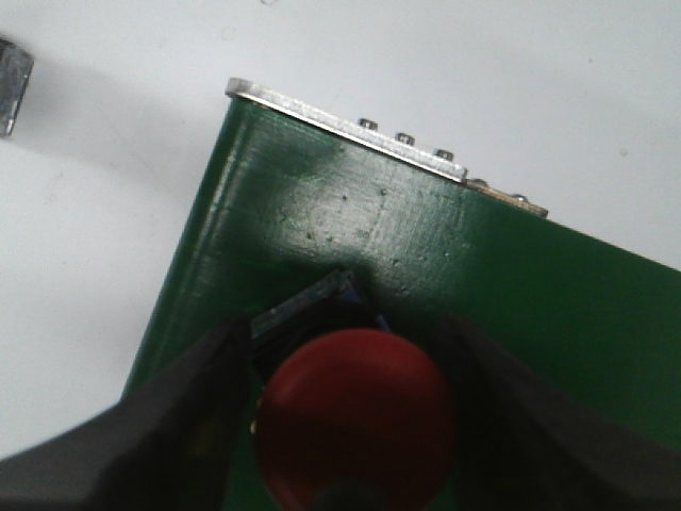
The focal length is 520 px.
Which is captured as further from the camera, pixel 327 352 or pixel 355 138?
pixel 355 138

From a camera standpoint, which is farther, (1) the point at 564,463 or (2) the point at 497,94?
(2) the point at 497,94

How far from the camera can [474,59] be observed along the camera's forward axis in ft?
0.79

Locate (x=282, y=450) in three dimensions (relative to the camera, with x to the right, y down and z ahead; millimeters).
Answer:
(-11, 42, 101)

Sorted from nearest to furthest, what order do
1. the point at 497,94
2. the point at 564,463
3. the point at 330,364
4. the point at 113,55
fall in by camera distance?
the point at 564,463 < the point at 330,364 < the point at 113,55 < the point at 497,94

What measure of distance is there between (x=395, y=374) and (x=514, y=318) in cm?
9.0

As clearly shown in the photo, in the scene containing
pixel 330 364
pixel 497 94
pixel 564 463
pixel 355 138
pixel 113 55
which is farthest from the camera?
pixel 497 94

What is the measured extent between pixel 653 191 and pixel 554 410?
0.718 feet

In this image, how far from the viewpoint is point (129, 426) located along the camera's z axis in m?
0.07

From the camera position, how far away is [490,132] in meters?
0.24

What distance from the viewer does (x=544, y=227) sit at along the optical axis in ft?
0.58

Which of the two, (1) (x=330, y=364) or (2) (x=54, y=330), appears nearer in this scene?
(1) (x=330, y=364)

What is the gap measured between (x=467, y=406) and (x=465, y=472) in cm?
1.3

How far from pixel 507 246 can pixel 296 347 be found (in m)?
0.08

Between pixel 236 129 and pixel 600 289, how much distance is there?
13.5 centimetres

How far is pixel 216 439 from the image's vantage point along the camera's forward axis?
0.10 m

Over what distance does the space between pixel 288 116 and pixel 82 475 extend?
0.12m

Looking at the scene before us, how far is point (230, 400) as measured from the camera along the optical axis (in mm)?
106

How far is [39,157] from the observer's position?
0.714 feet

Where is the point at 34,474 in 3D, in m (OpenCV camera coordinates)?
(-0.036, 0.028, 0.062)

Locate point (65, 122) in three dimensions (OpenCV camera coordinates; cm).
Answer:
(-11.4, -4.5, 21.8)

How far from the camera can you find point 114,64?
0.22 metres

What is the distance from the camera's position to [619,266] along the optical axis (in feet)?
0.60
